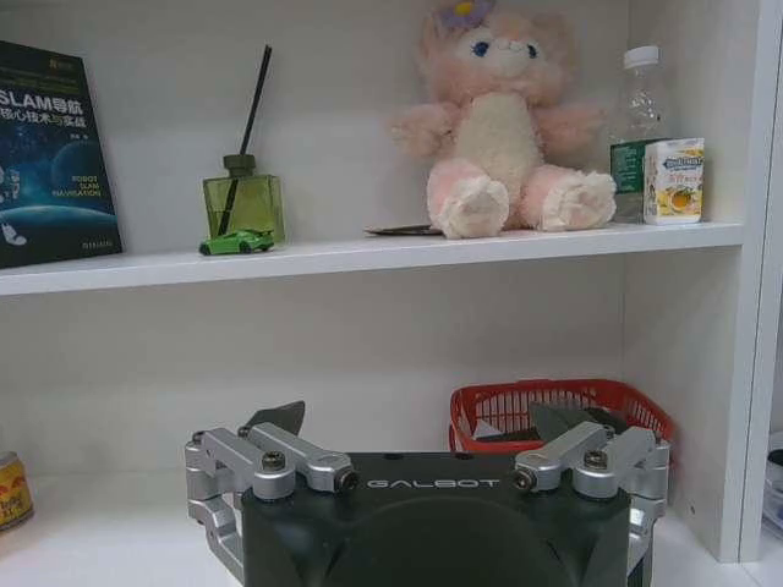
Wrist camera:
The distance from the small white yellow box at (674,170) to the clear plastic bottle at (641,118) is 7.9 cm.
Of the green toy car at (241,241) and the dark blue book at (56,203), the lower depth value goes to the green toy car.
